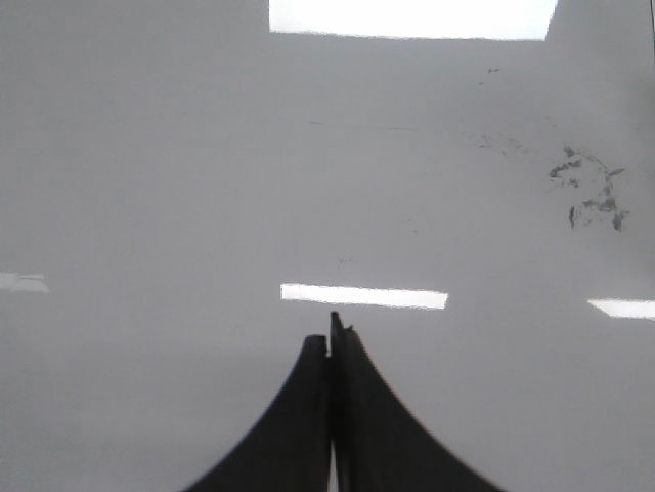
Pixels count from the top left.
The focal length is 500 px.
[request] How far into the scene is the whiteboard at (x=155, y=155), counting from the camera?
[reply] about 35.7 cm
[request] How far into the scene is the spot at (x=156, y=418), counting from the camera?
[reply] about 32.5 cm
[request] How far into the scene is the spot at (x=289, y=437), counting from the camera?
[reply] about 7.3 cm
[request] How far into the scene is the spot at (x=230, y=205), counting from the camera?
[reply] about 35.1 cm
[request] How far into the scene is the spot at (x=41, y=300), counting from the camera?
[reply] about 33.9 cm
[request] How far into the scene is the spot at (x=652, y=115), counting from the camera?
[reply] about 36.0 cm
